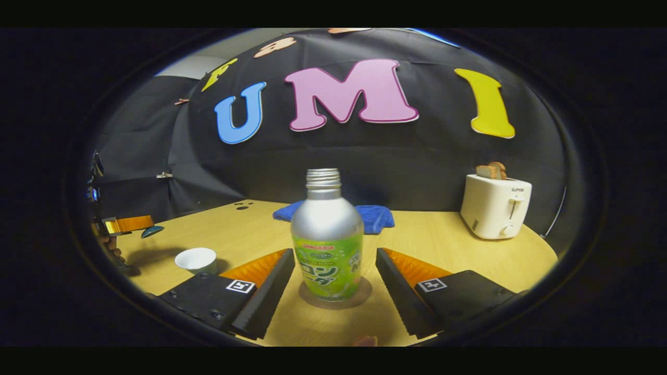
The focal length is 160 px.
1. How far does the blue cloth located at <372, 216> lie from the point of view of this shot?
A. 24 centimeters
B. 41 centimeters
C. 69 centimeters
B
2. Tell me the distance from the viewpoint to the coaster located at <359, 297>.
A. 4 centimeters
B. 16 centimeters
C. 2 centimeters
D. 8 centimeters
B
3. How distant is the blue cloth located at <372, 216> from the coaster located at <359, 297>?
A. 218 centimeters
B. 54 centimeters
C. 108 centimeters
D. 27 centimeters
D
